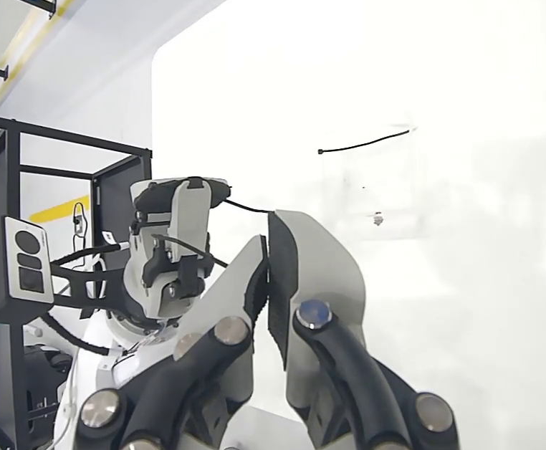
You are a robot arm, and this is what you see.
1. Compare point [236, 140] with point [324, 289]: which one is closer to the camera? Reply in plain English.
Of point [324, 289] and point [236, 140], the one nearer the lens is point [324, 289].
2. Compare point [525, 147] with point [418, 318]: which one is closer to the camera? Reply in plain English.
Of point [418, 318] and point [525, 147], the one nearer the lens is point [525, 147].
3. Compare point [14, 99] with point [446, 212]: which one is closer to the camera? Reply in plain English.
Of point [446, 212] and point [14, 99], the one nearer the lens is point [446, 212].
4. Checking: how far is point [1, 414] from my camera right now? Answer in centimetres. Reply in plain English.
Point [1, 414] sits 81.5 cm from the camera.
5. Please determine how far apart point [418, 318] and point [1, 414] are. Answer in centimetres. Reply in plain English.
distance from point [418, 318] to point [1, 414] is roughly 99.5 cm
6. distance from point [14, 99] to point [324, 289]? Answer in centimetres. Reply in plain English.
The direct distance between point [14, 99] and point [324, 289] works out to 422.9 cm.
